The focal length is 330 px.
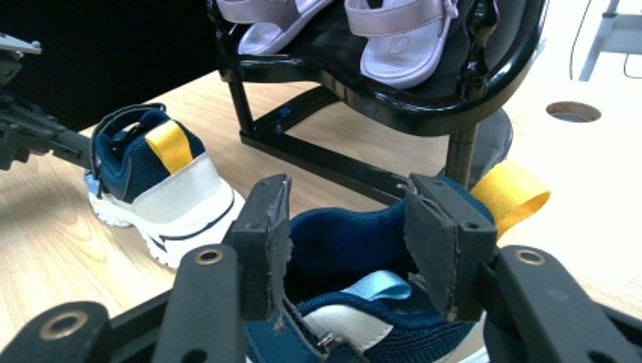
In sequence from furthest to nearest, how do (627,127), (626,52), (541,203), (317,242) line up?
(626,52) → (627,127) → (317,242) → (541,203)

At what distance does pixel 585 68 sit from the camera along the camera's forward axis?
4.498ft

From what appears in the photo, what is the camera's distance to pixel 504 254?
6.9 cm

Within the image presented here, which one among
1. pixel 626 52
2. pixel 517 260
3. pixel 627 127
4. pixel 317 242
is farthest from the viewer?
pixel 626 52

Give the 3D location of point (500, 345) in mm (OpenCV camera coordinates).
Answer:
(37, 34, 67)

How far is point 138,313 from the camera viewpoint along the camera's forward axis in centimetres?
6.3

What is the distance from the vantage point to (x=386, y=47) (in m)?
0.22

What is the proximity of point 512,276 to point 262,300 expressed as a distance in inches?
2.06

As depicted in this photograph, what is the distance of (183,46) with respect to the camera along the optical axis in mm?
764

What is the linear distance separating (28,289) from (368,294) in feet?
0.91

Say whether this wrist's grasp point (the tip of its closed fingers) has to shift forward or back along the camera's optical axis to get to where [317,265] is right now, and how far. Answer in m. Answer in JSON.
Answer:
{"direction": "forward", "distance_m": 0.059}

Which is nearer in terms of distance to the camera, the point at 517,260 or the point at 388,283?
the point at 517,260

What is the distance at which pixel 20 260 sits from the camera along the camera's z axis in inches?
11.32

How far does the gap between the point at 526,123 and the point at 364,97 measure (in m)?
0.23

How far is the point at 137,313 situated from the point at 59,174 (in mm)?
436

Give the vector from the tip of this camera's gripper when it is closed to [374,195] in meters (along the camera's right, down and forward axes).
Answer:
(0.039, 0.007, 0.176)

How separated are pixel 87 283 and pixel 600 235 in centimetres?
38.7

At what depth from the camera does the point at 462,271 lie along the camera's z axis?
0.07 meters

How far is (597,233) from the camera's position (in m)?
0.23

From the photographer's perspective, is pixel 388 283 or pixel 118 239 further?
pixel 118 239

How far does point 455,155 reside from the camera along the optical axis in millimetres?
217

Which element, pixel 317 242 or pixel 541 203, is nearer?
pixel 541 203

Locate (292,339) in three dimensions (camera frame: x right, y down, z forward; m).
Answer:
(-0.009, 0.052, 0.107)

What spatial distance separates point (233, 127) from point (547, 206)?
35.0cm

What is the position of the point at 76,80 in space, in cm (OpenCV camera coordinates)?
(-47.4, -19.5, 63.5)

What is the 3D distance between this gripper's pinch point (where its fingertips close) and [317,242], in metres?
0.06

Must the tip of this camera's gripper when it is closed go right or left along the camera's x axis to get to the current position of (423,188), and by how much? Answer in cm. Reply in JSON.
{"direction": "right", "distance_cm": 2.0}
